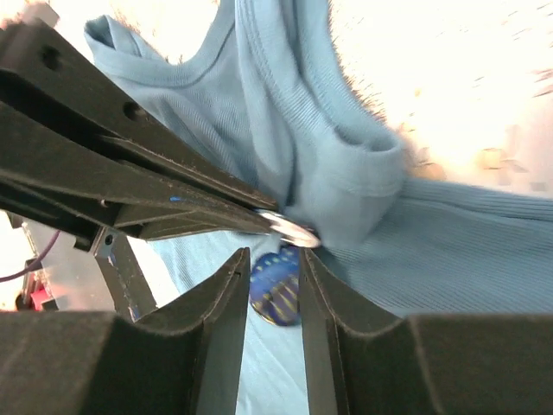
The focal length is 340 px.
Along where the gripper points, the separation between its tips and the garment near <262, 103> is 8cm.
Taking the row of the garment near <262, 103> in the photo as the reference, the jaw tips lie below it.
